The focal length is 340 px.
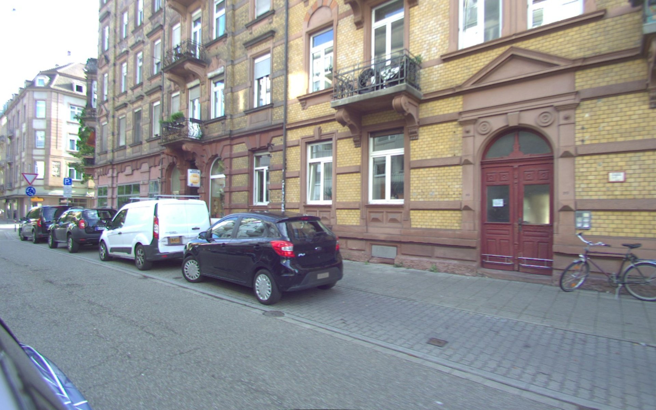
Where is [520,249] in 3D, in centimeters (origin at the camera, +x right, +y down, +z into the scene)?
(444, 100, 764)

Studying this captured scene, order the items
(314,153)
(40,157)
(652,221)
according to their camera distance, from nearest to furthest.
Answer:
(652,221) < (314,153) < (40,157)

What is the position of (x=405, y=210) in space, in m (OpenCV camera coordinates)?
(2.23, 0.19, 9.18)

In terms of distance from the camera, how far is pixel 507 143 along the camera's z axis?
7.89 m

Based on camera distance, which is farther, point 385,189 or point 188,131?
point 188,131

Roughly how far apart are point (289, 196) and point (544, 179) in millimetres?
7589

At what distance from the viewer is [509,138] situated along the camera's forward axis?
783 cm

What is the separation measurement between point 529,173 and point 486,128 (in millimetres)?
1350

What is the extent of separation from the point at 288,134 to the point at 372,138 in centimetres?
337

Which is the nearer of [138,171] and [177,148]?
[177,148]

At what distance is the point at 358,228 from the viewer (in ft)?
33.1

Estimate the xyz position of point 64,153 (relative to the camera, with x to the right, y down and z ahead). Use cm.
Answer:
(-3147, -593, 4147)

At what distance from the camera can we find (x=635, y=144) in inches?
244

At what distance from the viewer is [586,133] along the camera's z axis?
669 cm

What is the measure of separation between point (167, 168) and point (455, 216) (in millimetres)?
14827

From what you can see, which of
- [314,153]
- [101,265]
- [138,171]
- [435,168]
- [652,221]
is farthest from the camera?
[138,171]

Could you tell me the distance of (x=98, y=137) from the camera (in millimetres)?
24578

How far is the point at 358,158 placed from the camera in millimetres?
10189

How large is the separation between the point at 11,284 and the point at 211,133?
936 cm

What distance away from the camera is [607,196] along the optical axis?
6.48m

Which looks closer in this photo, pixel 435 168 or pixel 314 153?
pixel 435 168

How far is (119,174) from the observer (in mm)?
22003

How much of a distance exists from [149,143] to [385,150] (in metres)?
14.5
